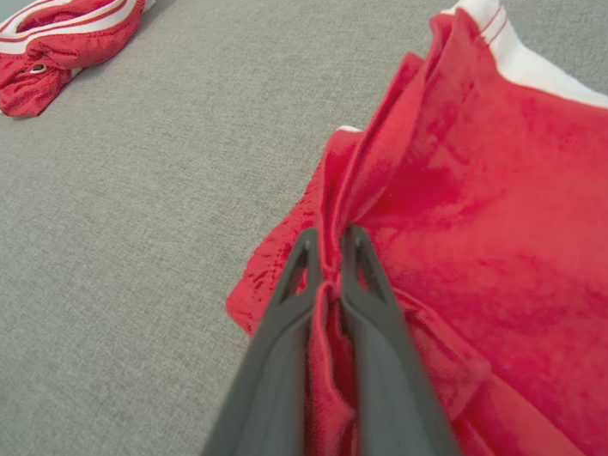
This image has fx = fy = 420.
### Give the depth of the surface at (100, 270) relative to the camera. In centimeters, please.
23.2 cm

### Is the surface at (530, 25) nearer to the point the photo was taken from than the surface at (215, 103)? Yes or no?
yes

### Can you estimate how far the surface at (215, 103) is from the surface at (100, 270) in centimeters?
12.2 cm

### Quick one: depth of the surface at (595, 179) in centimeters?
13.9 cm

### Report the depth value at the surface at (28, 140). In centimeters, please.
35.0 cm

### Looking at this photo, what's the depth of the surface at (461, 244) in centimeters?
13.7 cm

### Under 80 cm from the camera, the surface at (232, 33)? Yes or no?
yes

